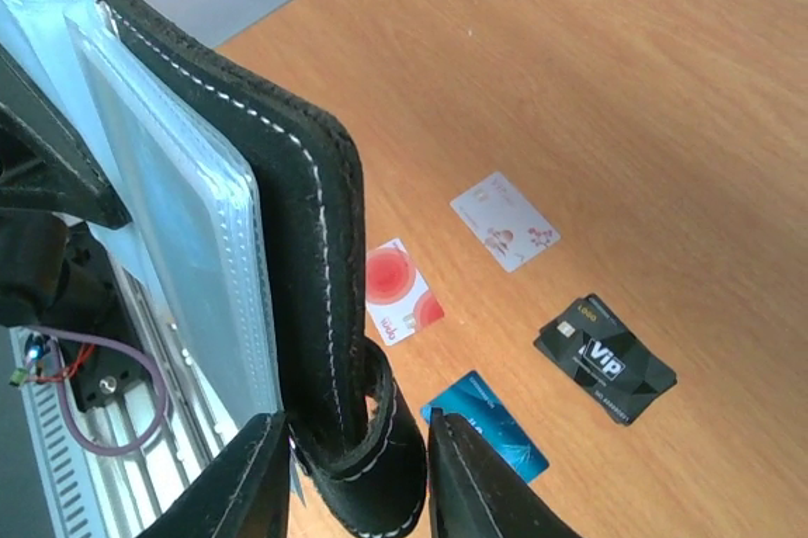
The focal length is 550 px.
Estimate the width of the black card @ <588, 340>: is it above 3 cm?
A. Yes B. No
A.
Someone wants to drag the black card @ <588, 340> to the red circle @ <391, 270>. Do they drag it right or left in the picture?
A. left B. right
A.
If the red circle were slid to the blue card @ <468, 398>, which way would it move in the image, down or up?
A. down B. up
A.
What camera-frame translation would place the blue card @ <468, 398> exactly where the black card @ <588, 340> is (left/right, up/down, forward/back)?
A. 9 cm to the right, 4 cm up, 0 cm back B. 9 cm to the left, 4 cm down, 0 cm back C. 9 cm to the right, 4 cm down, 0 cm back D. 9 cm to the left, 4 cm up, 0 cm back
A.
